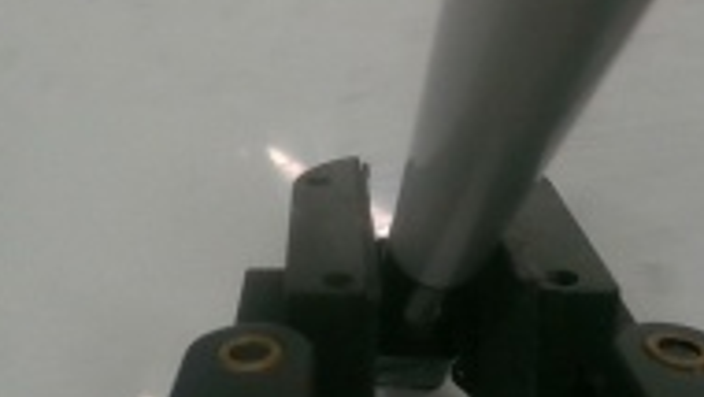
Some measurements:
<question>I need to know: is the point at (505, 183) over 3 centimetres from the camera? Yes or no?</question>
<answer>yes</answer>
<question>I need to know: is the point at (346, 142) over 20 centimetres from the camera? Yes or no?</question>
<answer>no</answer>
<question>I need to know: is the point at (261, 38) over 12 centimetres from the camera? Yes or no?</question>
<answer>yes</answer>
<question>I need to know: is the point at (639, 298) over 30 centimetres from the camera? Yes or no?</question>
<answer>no</answer>
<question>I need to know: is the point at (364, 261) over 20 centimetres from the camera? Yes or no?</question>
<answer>no</answer>
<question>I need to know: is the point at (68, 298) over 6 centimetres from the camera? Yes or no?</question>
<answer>yes</answer>
